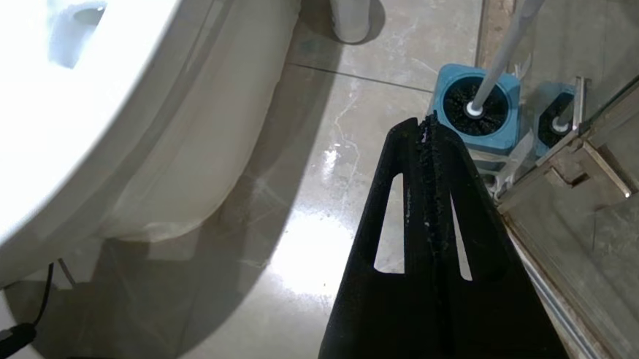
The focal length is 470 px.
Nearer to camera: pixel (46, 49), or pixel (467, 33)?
pixel (46, 49)

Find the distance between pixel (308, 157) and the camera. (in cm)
68.0cm

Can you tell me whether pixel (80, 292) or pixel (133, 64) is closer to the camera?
pixel (133, 64)

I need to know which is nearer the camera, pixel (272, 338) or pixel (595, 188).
pixel (595, 188)

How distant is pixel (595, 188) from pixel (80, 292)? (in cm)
63.0cm

